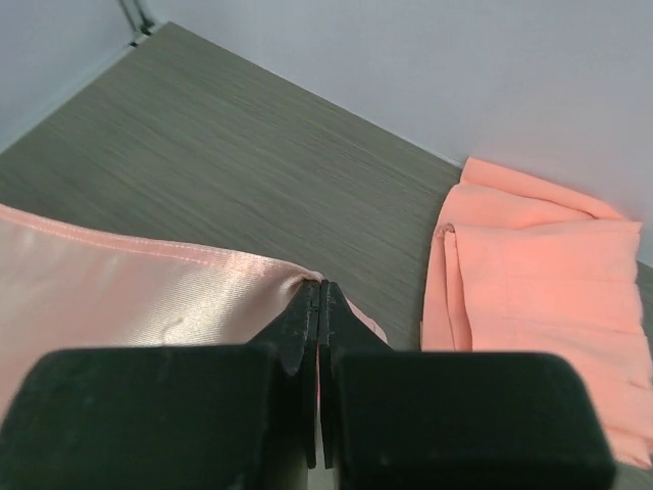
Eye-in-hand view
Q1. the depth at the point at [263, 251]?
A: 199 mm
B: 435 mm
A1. B

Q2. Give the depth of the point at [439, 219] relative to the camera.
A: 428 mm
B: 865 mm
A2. A

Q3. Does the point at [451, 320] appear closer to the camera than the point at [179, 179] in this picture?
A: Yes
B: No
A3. A

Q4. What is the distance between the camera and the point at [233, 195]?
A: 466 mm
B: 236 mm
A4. A

